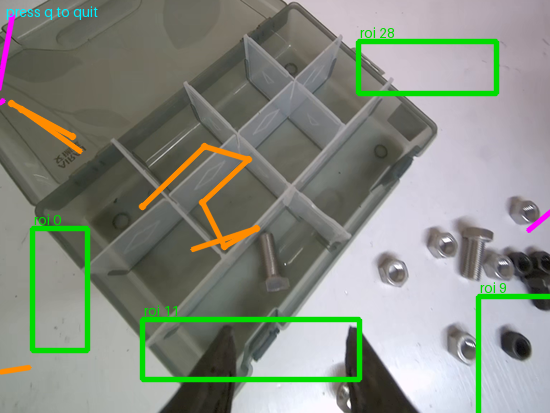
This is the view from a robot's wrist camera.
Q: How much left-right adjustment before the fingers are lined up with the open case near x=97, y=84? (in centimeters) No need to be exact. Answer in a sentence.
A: That's 20cm left.
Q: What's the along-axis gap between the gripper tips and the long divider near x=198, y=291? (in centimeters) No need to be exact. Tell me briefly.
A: 7cm or so.
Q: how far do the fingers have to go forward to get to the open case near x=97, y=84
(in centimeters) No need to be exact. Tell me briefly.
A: 22cm or so.
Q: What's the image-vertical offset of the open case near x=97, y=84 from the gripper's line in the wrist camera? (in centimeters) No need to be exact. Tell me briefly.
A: About 8cm up.
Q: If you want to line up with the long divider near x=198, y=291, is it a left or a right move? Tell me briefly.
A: Left!
